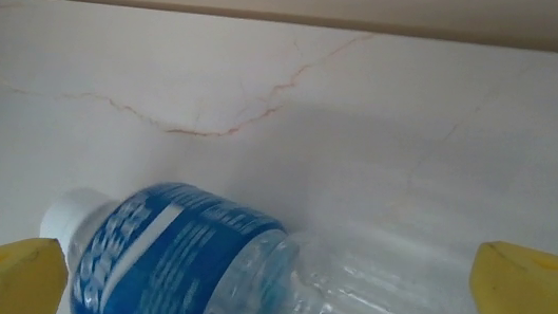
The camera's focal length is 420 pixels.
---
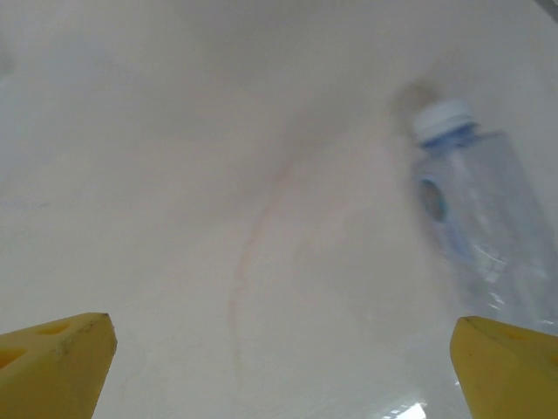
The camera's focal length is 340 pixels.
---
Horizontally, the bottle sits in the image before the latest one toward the left.
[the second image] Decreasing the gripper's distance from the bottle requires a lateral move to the right.
